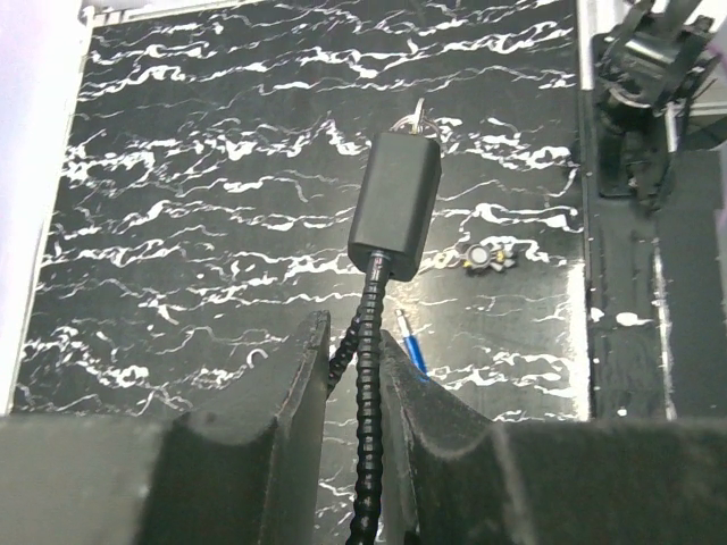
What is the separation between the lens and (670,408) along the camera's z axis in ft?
1.505

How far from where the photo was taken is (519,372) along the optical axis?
499 mm

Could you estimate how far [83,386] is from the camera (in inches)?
24.09

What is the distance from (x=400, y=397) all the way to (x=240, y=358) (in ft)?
1.681

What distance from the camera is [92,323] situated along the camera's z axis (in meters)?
0.632

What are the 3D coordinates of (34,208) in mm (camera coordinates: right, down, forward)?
(-472, -92, 691)

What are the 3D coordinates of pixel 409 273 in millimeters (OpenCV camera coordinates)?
(11, 0, 122)

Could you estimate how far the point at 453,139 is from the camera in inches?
22.84

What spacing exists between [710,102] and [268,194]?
503 mm

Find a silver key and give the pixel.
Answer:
[416, 112]

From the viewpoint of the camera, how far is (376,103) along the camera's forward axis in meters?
0.616

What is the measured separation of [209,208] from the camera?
24.96 inches

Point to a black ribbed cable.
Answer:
(369, 375)

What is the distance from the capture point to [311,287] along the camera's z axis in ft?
1.882

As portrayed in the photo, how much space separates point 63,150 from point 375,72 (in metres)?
0.478

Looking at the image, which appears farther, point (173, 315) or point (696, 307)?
point (173, 315)

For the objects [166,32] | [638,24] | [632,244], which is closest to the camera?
[638,24]

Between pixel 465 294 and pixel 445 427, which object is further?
pixel 465 294
